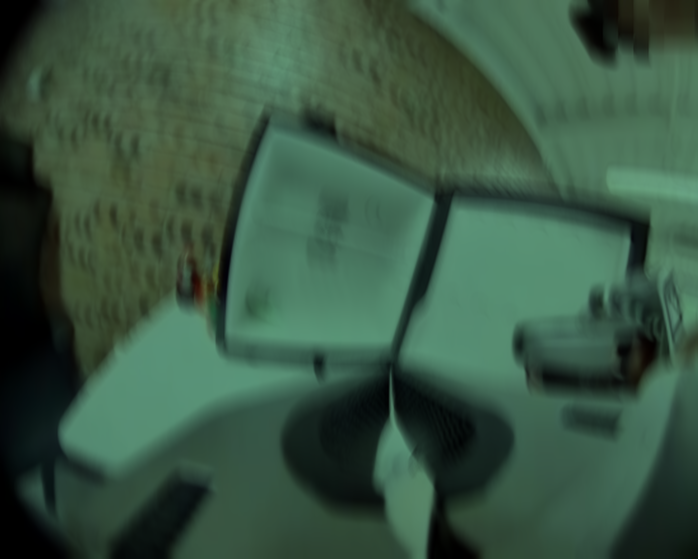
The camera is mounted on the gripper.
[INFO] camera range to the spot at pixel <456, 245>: 34cm.
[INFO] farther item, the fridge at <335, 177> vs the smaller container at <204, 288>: The smaller container.
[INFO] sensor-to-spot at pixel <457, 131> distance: 80cm.
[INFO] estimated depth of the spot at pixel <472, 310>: 31cm.
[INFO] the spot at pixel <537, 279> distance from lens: 22cm.
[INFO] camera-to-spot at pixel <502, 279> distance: 27cm.
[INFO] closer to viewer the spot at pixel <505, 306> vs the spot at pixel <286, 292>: The spot at pixel <505, 306>.
